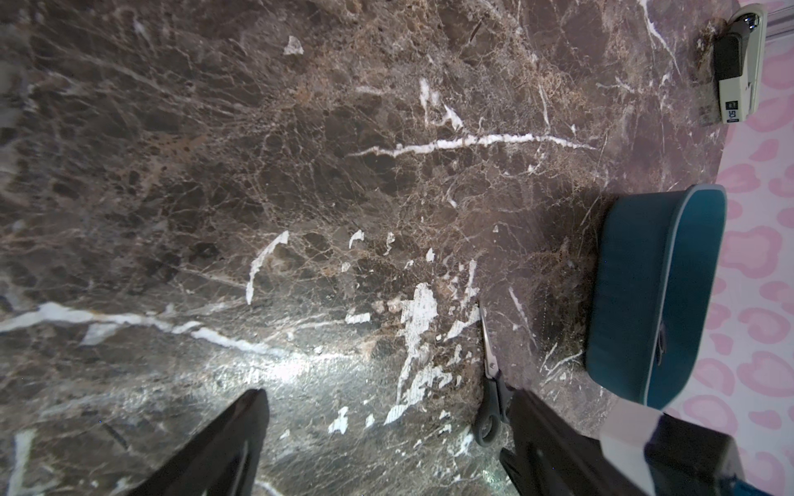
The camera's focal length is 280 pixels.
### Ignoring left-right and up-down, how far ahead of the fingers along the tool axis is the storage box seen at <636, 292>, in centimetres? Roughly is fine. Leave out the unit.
18

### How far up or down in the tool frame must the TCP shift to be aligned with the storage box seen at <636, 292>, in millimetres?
81 down

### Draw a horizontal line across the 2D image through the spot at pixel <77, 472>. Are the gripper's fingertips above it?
yes

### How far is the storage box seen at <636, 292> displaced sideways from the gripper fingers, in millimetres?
258 right

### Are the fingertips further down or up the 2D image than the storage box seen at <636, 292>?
down

